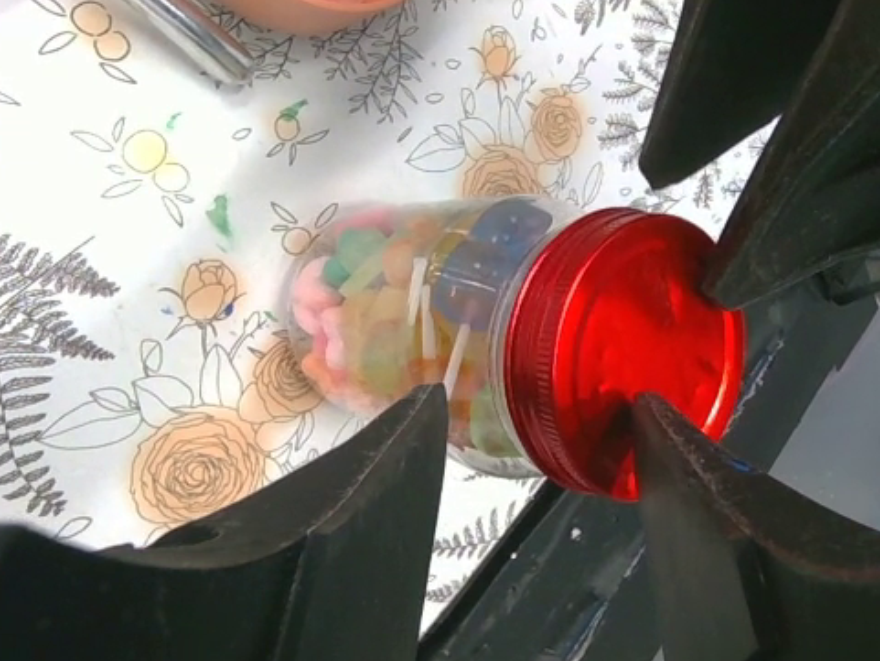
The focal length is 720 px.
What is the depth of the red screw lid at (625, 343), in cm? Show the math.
Physical size ~ 5.8 cm
Opposite edges: (601, 493), (647, 214)
Size in the image = sqrt((647 - 601)**2 + (493 - 214)**2) = 283 px
Distance from the camera = focal length * physical size / size in the image = 720 * 5.8 / 283 = 14.8 cm
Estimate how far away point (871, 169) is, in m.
0.130
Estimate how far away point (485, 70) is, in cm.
27.7
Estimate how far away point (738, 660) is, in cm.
6.8
